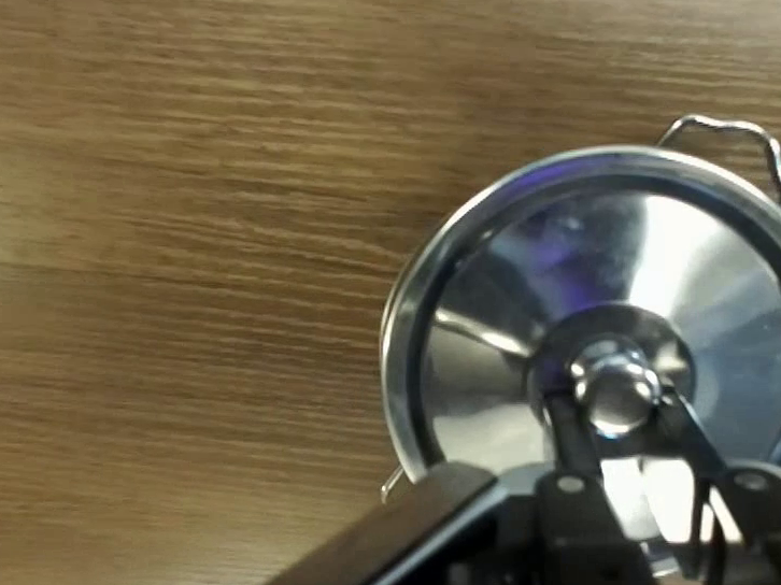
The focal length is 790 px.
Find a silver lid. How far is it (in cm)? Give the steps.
Position in the image: (624, 248)
Endpoints: (609, 146), (613, 434)
Size in pixels = sqrt((613 - 609)**2 + (434 - 146)**2) = 288 px
Real size ~ 6.1 cm
Distance = focal length * real size / size in pixels = 790 * 6.1 / 288 = 16.7 cm
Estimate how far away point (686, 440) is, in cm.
15.1
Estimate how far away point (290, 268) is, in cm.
24.2
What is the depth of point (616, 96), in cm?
22.1
